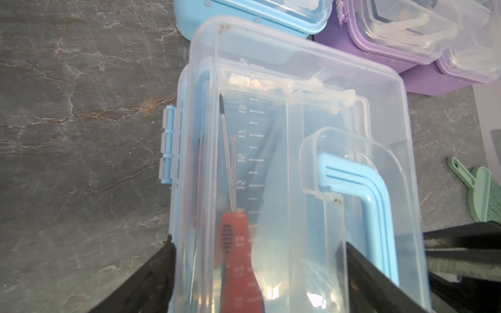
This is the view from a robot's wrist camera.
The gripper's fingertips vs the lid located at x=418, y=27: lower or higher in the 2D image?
lower
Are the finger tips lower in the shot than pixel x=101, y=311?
no
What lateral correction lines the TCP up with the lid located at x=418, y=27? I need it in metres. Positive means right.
0.190
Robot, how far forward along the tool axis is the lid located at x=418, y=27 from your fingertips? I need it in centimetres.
17.6
